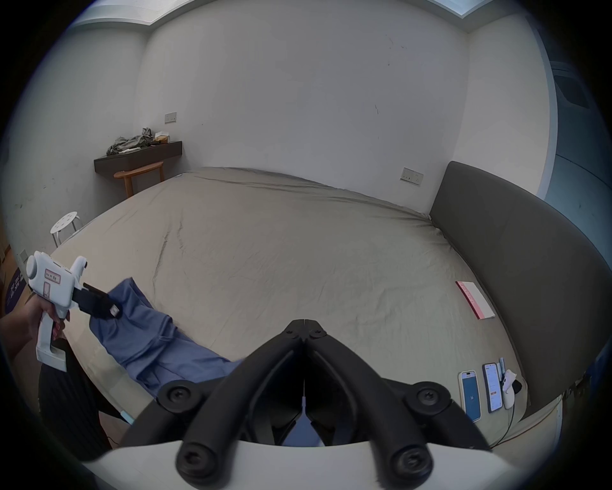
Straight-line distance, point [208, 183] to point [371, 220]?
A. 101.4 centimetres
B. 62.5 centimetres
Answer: A
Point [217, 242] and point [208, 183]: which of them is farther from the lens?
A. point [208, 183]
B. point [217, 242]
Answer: A
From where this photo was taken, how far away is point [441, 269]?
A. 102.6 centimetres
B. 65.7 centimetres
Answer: B
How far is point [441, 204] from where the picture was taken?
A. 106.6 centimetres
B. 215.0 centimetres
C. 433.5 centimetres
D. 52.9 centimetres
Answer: A
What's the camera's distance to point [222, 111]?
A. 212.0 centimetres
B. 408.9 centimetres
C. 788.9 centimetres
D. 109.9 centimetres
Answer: D
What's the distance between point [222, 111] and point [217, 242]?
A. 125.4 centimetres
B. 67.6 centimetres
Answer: A
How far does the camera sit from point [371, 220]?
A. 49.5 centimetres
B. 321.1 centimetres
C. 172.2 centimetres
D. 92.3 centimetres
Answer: D
